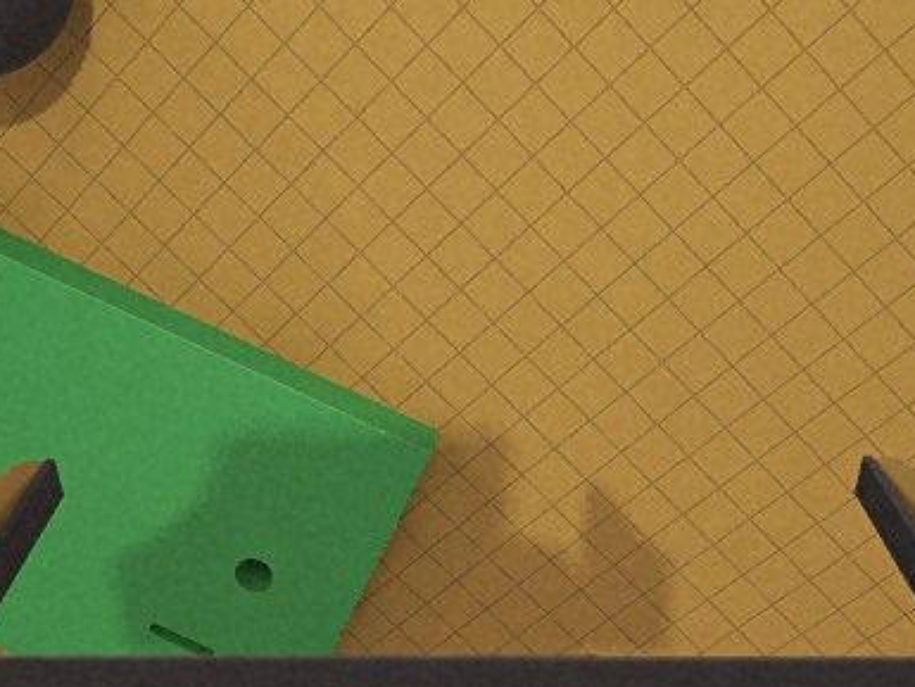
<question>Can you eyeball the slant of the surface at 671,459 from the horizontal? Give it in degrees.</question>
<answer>0°</answer>
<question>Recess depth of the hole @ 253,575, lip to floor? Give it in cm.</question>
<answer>1.3 centimetres</answer>
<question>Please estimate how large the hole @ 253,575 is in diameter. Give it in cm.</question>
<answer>1.4 centimetres</answer>
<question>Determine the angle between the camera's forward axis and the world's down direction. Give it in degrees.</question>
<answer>22°</answer>
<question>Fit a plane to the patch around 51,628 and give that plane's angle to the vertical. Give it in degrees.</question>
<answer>90°</answer>
